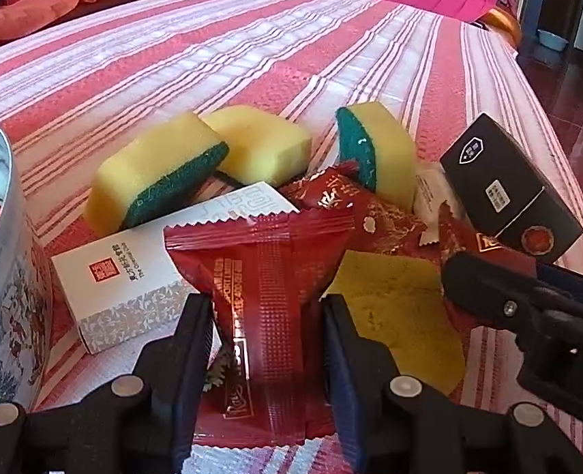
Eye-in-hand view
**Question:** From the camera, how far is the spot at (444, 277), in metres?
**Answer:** 0.151 m

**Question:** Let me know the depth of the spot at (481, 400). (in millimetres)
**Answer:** 167 mm

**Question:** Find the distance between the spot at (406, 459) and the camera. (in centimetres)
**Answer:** 6.6 cm

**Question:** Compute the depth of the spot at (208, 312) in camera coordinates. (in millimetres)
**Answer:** 105 mm

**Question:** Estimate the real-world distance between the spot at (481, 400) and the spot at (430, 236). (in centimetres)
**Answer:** 10.0 cm

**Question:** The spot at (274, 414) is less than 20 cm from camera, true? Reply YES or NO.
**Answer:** YES

